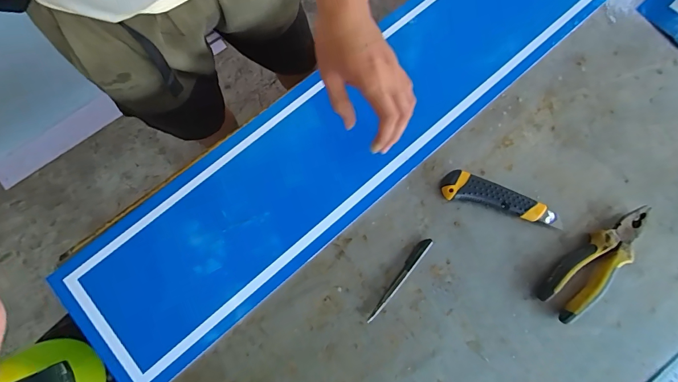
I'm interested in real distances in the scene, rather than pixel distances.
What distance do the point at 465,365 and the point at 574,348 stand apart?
0.468 ft

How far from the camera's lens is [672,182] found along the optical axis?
50.4 centimetres

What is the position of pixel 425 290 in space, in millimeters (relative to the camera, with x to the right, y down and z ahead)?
(113, 129, 471)

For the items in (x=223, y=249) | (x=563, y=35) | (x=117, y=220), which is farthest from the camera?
(x=223, y=249)

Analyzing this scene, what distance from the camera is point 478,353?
45.4 cm

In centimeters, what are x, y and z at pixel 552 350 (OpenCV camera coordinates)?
(27.0, 20.2, 45.7)

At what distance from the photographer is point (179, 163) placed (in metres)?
1.261

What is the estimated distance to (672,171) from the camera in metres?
0.506

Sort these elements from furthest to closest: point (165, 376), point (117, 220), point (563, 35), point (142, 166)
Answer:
point (142, 166) > point (563, 35) > point (117, 220) > point (165, 376)

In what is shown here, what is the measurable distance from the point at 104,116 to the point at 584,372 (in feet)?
4.827

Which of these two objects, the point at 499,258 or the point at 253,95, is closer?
the point at 499,258

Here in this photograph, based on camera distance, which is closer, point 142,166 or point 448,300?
point 448,300

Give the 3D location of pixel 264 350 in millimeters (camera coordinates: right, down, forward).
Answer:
(-92, 198, 448)

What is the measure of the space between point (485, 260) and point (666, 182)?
28.1cm

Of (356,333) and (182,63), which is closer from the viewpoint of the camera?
(356,333)

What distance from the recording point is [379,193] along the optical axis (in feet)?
1.606

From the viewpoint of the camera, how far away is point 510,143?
515 mm

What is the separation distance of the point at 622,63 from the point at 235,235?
76.4 cm

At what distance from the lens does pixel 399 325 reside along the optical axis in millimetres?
460

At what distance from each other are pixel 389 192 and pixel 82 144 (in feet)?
4.155

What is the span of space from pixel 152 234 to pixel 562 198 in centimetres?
74.1

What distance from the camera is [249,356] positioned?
0.445 meters

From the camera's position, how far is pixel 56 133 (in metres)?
1.179
